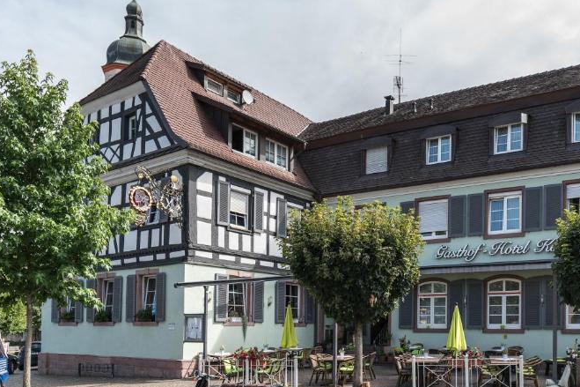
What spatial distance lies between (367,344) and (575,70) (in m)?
11.8

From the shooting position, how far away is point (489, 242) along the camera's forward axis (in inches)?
871

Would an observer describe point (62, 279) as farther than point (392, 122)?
No

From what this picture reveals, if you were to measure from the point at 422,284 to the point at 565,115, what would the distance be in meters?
7.19

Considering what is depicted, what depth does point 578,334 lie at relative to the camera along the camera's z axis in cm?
2001

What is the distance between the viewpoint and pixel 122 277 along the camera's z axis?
22.7 metres

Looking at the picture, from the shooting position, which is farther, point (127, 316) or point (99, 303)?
point (127, 316)

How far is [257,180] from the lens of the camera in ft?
76.7

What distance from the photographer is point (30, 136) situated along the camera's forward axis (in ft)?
46.8

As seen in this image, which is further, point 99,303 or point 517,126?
point 517,126

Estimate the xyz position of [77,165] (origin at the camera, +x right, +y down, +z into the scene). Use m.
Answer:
(-4.28, -0.57, 14.61)

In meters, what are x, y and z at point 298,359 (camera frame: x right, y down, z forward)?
(0.27, 4.91, 21.07)

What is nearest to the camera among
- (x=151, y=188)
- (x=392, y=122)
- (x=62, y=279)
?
(x=62, y=279)

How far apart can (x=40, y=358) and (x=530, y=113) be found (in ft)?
59.7

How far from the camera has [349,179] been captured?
84.6 feet

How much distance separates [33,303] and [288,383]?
651cm

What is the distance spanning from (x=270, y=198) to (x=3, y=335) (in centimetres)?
2219

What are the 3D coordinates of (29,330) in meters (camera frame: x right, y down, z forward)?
(-5.14, 2.69, 14.36)

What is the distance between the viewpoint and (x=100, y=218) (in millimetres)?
14624

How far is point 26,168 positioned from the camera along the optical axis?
14297 millimetres

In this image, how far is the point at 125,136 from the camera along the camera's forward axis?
23301 mm

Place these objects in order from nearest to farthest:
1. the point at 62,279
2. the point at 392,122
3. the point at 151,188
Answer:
the point at 62,279, the point at 151,188, the point at 392,122

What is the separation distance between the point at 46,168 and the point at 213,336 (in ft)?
28.0
